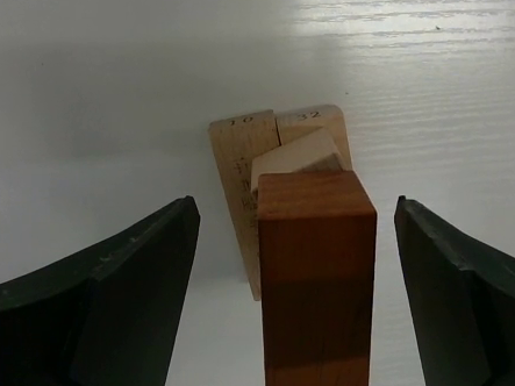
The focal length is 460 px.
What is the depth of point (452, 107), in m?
0.184
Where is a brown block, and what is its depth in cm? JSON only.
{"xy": [316, 216], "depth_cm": 11.2}
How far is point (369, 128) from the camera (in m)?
0.182
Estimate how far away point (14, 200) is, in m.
0.176
